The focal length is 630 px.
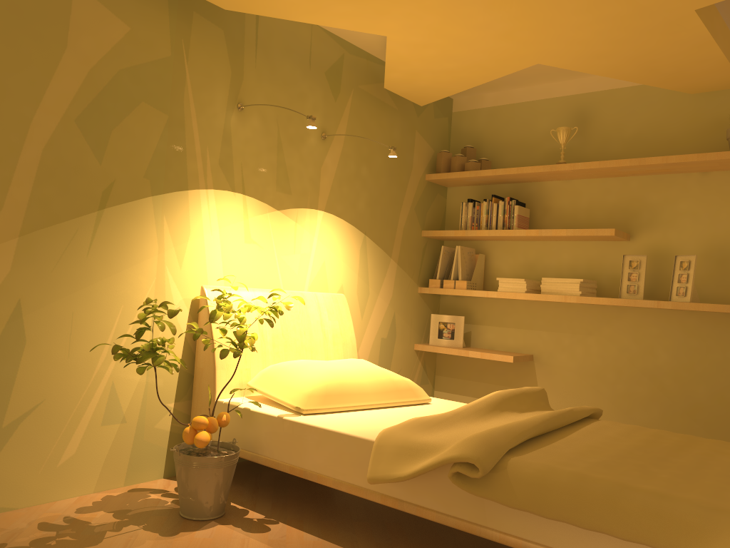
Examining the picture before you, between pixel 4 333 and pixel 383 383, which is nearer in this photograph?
pixel 4 333

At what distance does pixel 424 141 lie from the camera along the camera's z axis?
445cm

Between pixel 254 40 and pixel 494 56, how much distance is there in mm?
1227

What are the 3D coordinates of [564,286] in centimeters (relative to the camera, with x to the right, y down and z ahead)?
(121, 8, 384)

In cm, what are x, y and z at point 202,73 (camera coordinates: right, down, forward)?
(-77, -94, 298)

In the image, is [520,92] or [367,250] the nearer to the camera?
[367,250]

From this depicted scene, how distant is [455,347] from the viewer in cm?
435

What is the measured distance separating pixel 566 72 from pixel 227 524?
10.9ft

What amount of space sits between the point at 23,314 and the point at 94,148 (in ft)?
2.36

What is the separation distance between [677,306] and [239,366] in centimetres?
233

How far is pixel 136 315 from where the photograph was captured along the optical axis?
2.76 metres

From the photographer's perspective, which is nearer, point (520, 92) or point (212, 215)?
point (212, 215)

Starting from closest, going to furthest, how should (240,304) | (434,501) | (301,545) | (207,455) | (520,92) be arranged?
(434,501)
(301,545)
(207,455)
(240,304)
(520,92)

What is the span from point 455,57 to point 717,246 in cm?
183

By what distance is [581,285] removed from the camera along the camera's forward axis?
3773 mm

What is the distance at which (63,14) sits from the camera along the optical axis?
2467 mm

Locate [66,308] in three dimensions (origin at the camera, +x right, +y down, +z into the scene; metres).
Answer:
(-1.19, 0.14, 2.52)

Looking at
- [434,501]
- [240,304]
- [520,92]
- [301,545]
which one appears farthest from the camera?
[520,92]

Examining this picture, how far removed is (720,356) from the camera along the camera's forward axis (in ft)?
11.6

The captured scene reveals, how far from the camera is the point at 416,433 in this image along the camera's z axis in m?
2.21

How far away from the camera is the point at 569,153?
163 inches

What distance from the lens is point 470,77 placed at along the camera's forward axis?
3.55m

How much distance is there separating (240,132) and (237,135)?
0.03m
